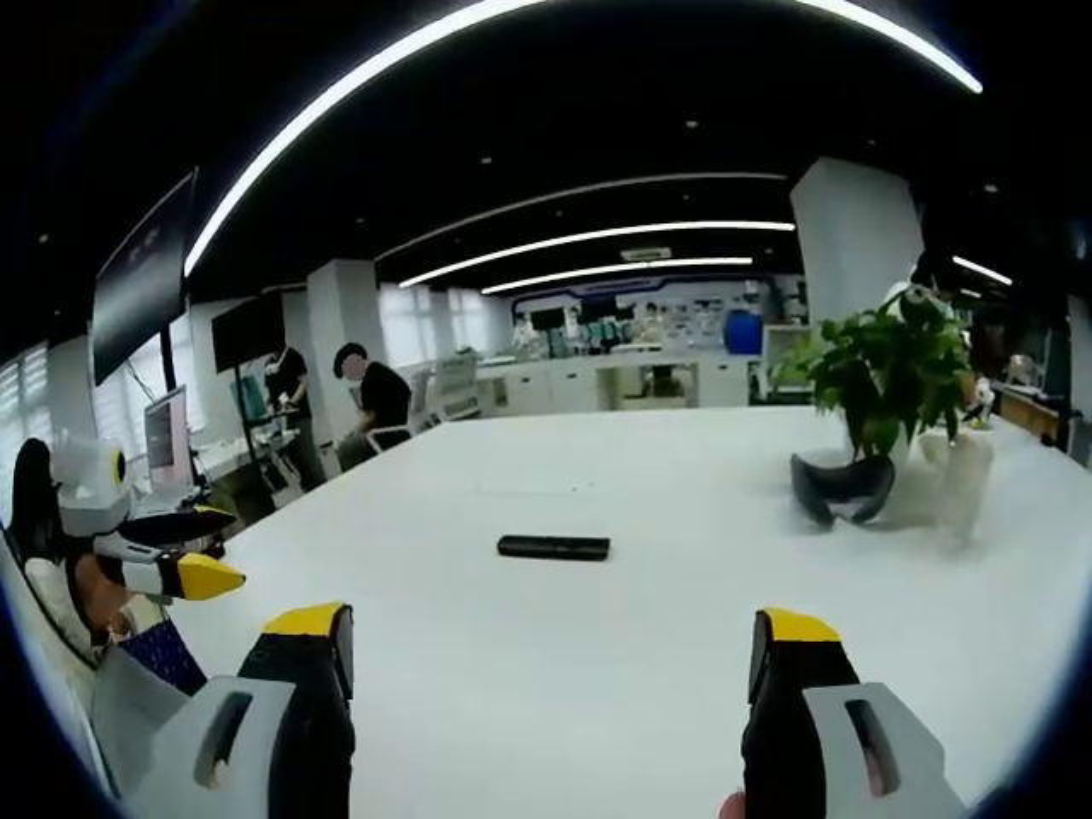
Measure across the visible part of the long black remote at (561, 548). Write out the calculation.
Actual span ≈ 14.7 cm
Opposite edges: (498, 546), (608, 550)
Apparent span = √((608 − 498)² + (550 − 546)²) = 110 px
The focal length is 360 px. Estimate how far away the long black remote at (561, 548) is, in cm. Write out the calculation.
Distance from the camera = focal length × actual span / apparent span = 360 × 14.7 / 110 = 48.1 cm
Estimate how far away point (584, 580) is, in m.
0.396
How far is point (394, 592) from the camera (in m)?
0.400
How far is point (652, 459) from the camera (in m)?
0.726
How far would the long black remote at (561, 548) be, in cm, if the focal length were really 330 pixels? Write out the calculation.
Distance from the camera = focal length × actual span / apparent span = 330 × 14.7 / 110 = 44.1 cm
